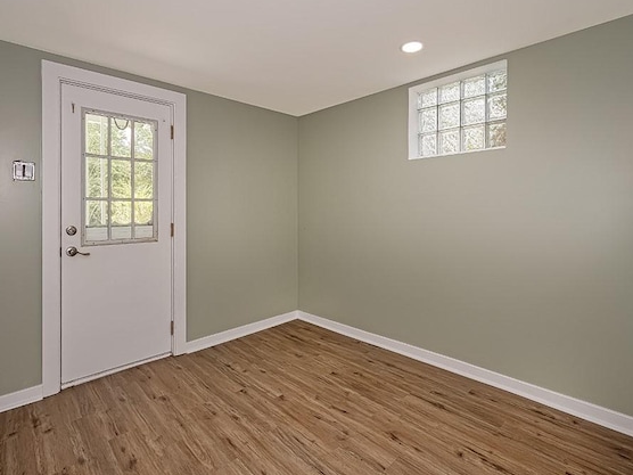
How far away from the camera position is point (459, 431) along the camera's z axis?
2074 millimetres

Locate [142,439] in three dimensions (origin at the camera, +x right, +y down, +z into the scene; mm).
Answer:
(-1012, 1173, 2018)

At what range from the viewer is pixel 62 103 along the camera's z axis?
2.46 meters

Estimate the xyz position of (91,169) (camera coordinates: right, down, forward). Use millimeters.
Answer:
(-1728, -527, 2623)

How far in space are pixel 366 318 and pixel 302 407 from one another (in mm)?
1337

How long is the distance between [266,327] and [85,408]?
1.83 meters

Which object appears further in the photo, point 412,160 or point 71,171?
point 412,160

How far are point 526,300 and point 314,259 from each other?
2178 millimetres

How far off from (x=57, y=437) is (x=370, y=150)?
3.17m

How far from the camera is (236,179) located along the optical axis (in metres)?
3.51

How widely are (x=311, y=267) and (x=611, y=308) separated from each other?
2.69m

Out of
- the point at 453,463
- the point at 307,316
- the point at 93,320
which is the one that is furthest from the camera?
the point at 307,316

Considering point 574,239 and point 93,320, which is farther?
point 93,320

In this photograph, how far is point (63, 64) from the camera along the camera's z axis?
244 centimetres

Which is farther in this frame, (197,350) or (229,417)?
(197,350)

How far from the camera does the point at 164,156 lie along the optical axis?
3.00 meters

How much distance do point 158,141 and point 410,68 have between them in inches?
86.5

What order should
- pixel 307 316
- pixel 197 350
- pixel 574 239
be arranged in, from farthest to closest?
pixel 307 316 > pixel 197 350 > pixel 574 239

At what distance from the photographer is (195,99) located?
10.4 feet

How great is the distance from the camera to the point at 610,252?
206 cm

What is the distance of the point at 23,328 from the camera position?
238cm

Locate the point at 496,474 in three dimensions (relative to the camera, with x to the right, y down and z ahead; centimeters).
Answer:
(91, 120, 174)

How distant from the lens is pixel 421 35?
2.18 meters
